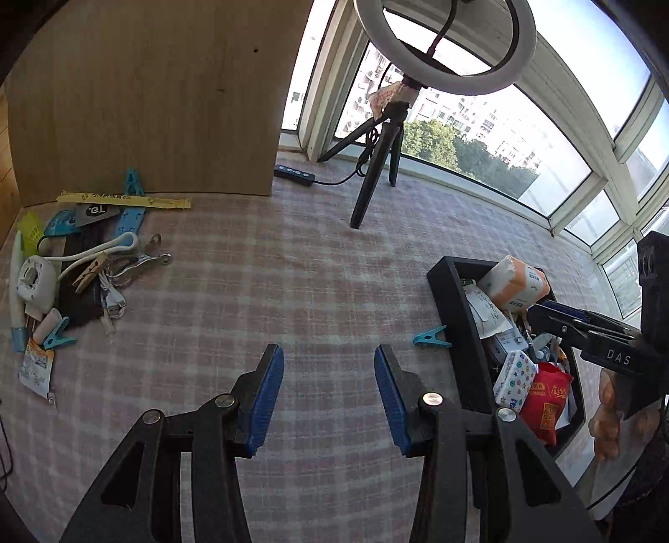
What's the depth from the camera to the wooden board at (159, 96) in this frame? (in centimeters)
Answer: Approx. 20 centimeters.
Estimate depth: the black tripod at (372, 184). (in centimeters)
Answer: Approx. 33 centimeters.
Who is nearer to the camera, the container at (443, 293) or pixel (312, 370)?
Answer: Pixel (312, 370).
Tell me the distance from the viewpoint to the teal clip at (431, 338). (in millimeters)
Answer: Approx. 292 millimeters.
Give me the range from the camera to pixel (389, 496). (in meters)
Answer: Approx. 0.19 meters.
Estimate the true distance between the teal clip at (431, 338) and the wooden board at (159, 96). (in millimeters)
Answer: Approx. 459 millimeters.
